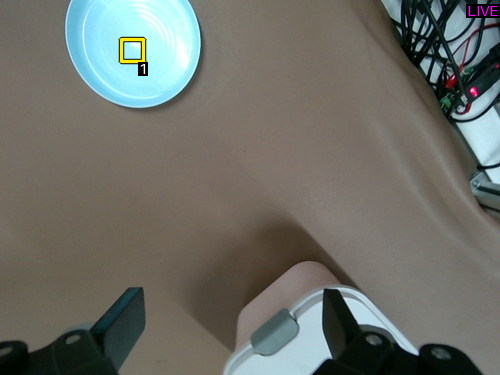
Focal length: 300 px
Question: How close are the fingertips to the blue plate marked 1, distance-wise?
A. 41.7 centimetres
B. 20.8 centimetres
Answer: A. 41.7 centimetres

